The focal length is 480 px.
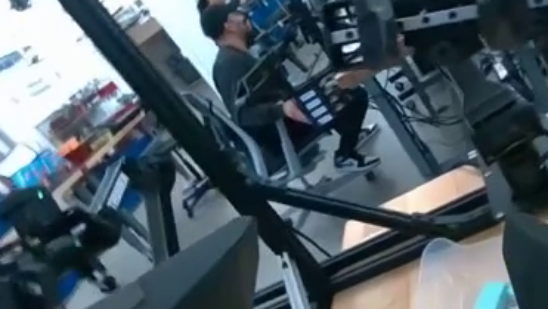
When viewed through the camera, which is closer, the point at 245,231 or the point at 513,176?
the point at 245,231

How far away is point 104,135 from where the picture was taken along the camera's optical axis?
13.716 feet

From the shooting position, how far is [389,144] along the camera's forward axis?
2878mm

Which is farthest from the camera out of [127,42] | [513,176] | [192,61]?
[192,61]

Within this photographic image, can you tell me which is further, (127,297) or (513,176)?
(513,176)

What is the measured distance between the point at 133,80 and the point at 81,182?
347.4 centimetres

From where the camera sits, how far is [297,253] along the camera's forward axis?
2.427ft

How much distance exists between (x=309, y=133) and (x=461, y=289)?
1648 millimetres

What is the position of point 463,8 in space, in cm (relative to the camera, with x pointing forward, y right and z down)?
(34.3, 14.3, -11.0)

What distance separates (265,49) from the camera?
211.9 cm

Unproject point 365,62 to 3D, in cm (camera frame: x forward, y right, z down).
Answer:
(37.1, 7.3, -7.2)

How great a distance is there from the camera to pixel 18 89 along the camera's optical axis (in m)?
4.621

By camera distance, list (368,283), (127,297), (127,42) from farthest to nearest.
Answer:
(368,283) → (127,42) → (127,297)

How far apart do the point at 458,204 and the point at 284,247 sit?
271 mm

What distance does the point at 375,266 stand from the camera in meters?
0.719

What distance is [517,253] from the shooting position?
0.094 meters

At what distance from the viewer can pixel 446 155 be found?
83.70 inches

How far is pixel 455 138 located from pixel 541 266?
7.696 feet

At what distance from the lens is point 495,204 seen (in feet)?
2.035

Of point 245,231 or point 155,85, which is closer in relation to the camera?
point 245,231

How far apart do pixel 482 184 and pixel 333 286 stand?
28.6 centimetres

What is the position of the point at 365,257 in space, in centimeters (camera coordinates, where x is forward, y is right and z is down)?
(75.5, 14.9, 16.6)

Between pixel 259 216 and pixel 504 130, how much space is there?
14.31 inches
